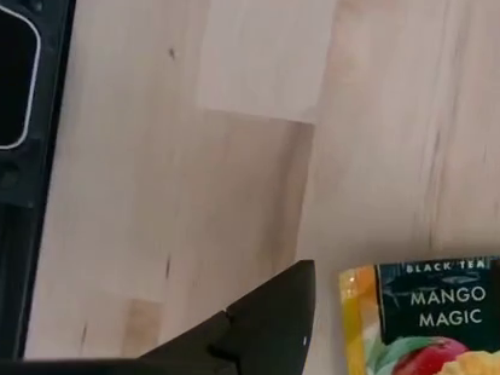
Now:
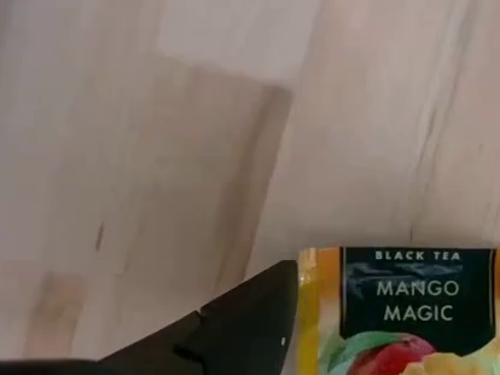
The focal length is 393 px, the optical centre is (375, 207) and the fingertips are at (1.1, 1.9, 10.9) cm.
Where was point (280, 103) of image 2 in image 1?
[305, 136]
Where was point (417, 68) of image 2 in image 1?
[419, 93]
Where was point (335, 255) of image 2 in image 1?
[371, 273]
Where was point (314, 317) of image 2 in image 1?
[358, 328]
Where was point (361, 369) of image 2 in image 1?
[403, 370]
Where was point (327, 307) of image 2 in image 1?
[369, 318]
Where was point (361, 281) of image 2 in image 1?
[396, 293]
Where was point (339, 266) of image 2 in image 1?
[376, 282]
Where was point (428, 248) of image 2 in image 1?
[453, 258]
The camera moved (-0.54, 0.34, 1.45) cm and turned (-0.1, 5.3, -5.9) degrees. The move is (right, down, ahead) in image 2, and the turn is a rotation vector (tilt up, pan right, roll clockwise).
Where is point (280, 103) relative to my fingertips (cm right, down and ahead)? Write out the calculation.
Same point in image 1: (305, 136)
Lens distortion: small
With the camera's turn undone = (305, 136) rotated by (0.1, -5.3, 5.9) degrees = (275, 125)
Shift in y = 125 - 103 = 22 px
Pixels from centre = 125 - 207 = -82 px
Depth = (focal length · move down - pixels from centre · move ahead) / shift = (393 · 0.34 - (-82) · 1.45) / 22 = (133.62 - (-118.9)) / 22 = 252.52 / 22 = 11.5 cm
Right of the camera = (x - centre x) · depth / focal length = (280 - 375) · 11.5 / 393 = -2.8 cm
Down from the camera = (y - centre y) · depth / focal length = (103 - 207) · 11.5 / 393 = -3.0 cm
From the fingertips = (right, down, depth) - fingertips = (-2.8, -3.0, 11.5) - (1.1, 1.9, 10.9) = (-3.9, -4.9, 0.6) cm
Is that point where the fingertips would close? no
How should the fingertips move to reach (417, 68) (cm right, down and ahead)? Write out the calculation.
Same point in image 1: (419, 93)
Lens distortion: small
With the camera's turn undone = (419, 93) rotated by (0.1, -5.3, 5.9) degrees = (394, 96)
Shift in y = 96 - 68 = 28 px
Pixels from centre = 96 - 207 = -111 px
Depth = (focal length · move down - pixels from centre · move ahead) / shift = (393 · 0.34 - (-111) · 1.45) / 28 = (133.62 - (-160.95)) / 28 = 294.57 / 28 = 10.5 cm
Right of the camera = (x - centre x) · depth / focal length = (417 - 375) · 10.5 / 393 = 1.1 cm
Down from the camera = (y - centre y) · depth / focal length = (68 - 207) · 10.5 / 393 = -3.7 cm
From the fingertips = (right, down, depth) - fingertips = (1.1, -3.7, 10.5) - (1.1, 1.9, 10.9) = (0.0, -5.6, -0.4) cm
Is that point where the fingertips would close? no
